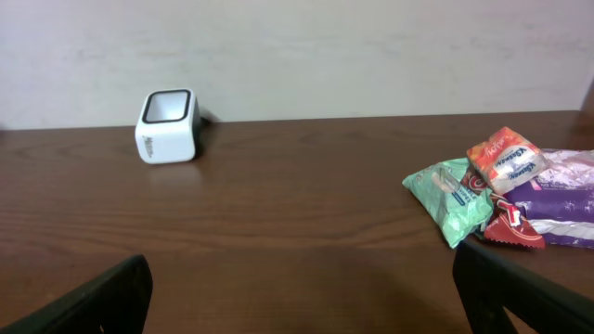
the mint-green packet left/right of gripper: right
the white barcode scanner fingertip range (metres): 0.427
gripper advance needed to reach the mint-green packet (metres): 0.191
